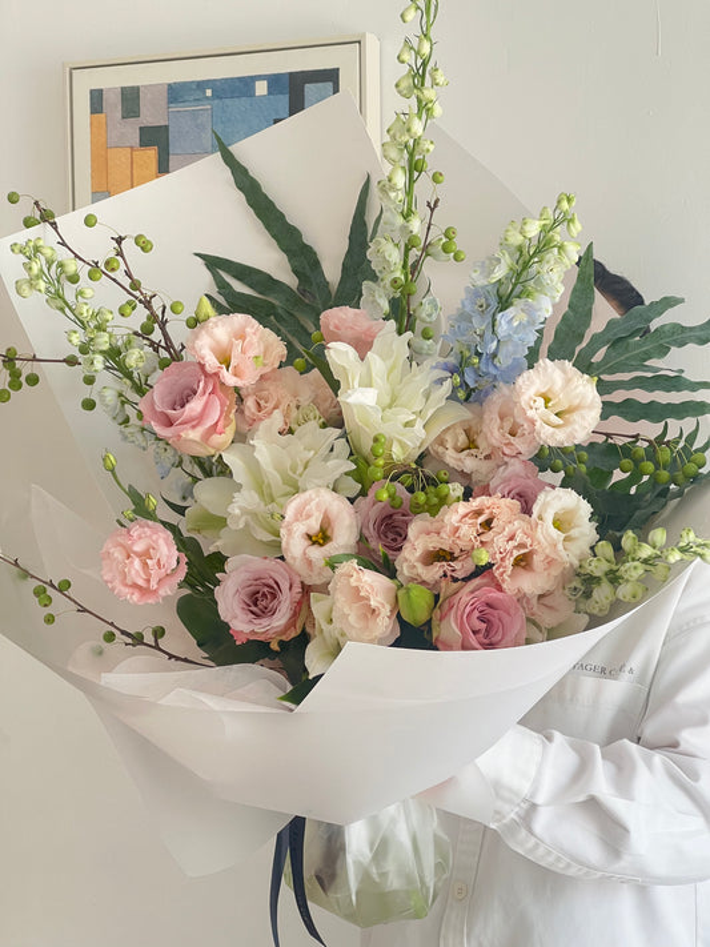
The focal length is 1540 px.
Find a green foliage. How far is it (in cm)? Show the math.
Pixel: (300, 261)
Edges: (217, 136), (319, 325)
Apparent size = sqrt((319 - 217)^2 + (325 - 136)^2) = 215 px
True size ≈ 18.6 cm
Depth = focal length * true size / apparent size = 1540 * 18.6 / 215 = 133.2 cm
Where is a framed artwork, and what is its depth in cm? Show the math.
Pixel: (200, 105)
Edges: (69, 140), (378, 57)
Apparent size = sqrt((378 - 69)^2 + (140 - 57)^2) = 320 px
True size ≈ 34.9 cm
Depth = focal length * true size / apparent size = 1540 * 34.9 / 320 = 168.0 cm
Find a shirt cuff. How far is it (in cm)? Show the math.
Pixel: (510, 769)
Edges: (493, 825), (525, 727)
Apparent size = sqrt((525 - 493)^2 + (825 - 727)^2) = 103 px
True size ≈ 8.0 cm
Depth = focal length * true size / apparent size = 1540 * 8.0 / 103 = 119.6 cm
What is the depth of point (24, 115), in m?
1.779
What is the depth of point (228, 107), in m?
1.655
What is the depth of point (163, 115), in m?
1.682
